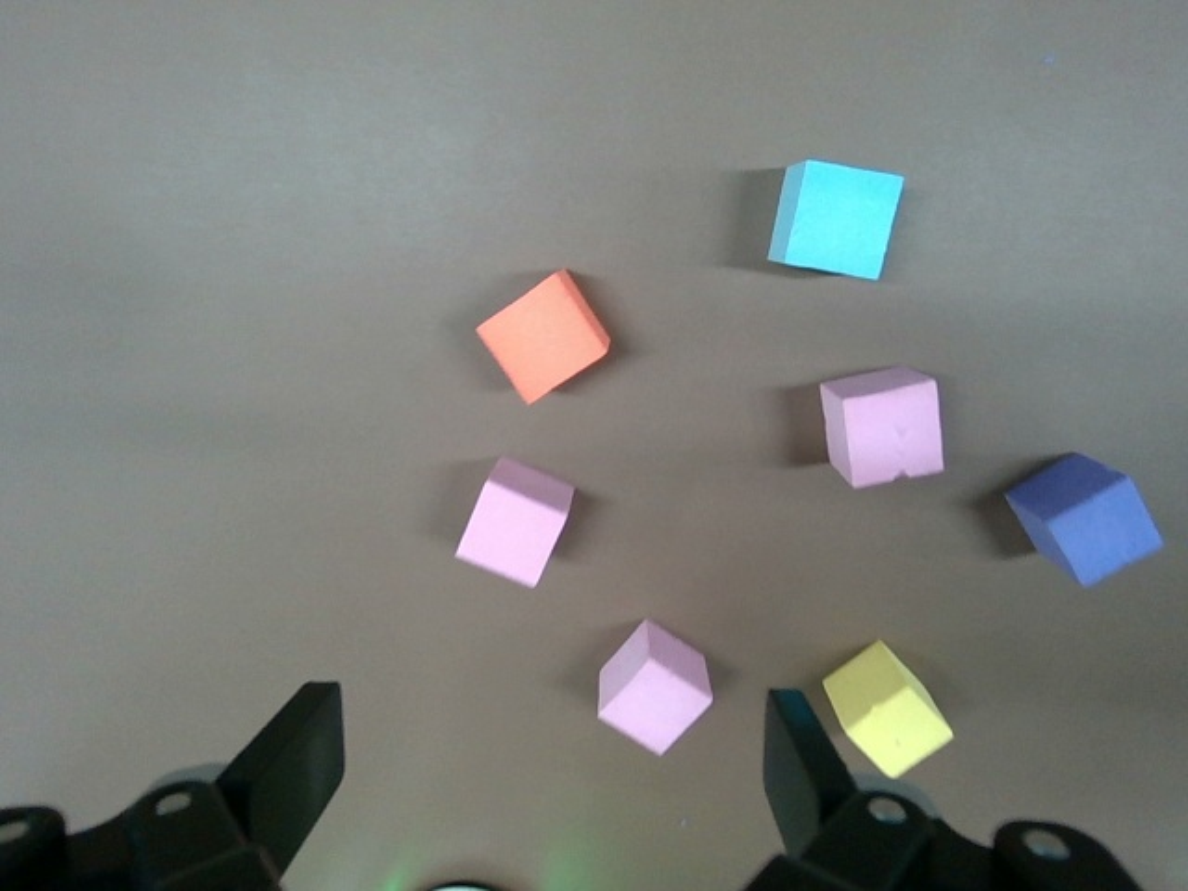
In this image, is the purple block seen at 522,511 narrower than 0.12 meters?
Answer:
Yes
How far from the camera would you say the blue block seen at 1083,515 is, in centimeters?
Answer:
About 47.7 centimeters
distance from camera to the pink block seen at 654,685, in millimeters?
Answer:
About 532 millimeters
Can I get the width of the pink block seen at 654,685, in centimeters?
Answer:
About 8.0 centimeters
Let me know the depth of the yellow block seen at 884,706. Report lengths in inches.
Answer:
About 20.7 inches
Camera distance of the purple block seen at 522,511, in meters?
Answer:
About 0.490 meters
